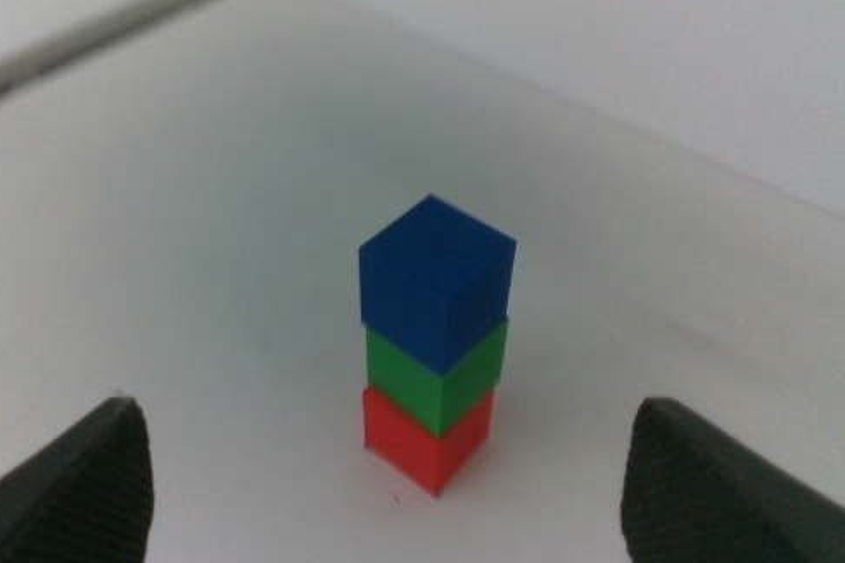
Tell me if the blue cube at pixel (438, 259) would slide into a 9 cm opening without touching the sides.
Yes.
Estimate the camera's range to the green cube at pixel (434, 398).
36.4 cm.
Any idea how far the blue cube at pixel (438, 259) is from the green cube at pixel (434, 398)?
6.9 cm.
